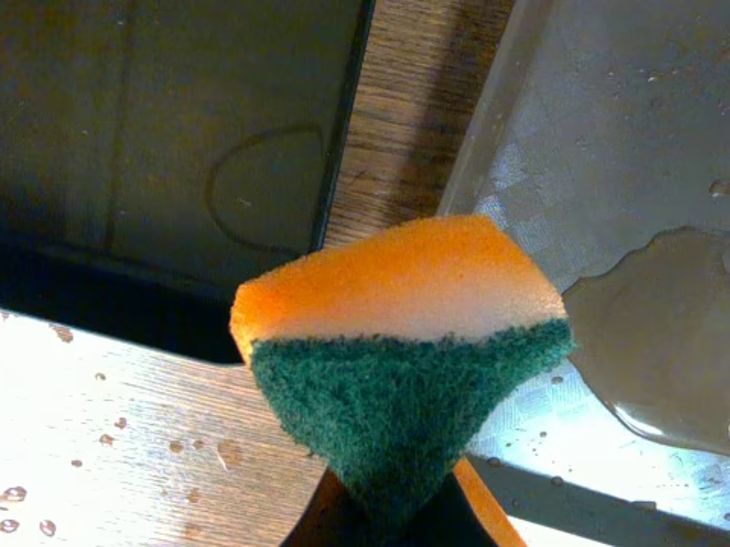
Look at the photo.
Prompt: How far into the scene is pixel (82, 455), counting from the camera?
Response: Approx. 21.2 centimeters

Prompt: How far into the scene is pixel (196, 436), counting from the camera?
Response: Approx. 20.5 centimeters

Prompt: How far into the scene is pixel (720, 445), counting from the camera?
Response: Approx. 18.4 centimeters

